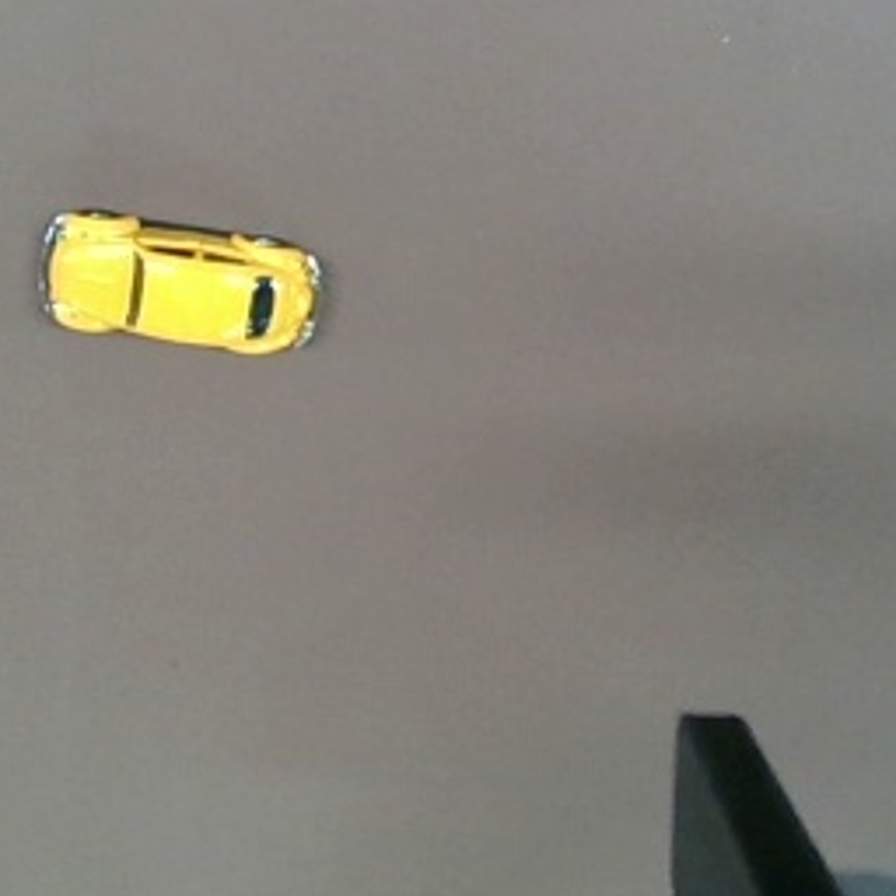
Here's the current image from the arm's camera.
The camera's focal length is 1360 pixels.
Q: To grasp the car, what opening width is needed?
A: 4.7 cm
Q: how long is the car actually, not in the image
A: 11.0 cm
